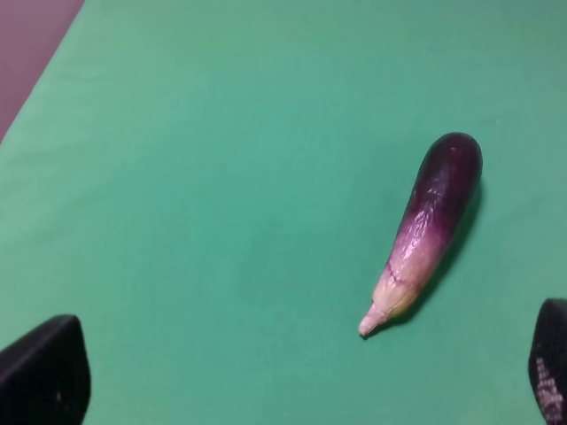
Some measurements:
The eggplant at (447,179) closer than 20 centimeters to the fingertips? Reply YES or NO.
NO
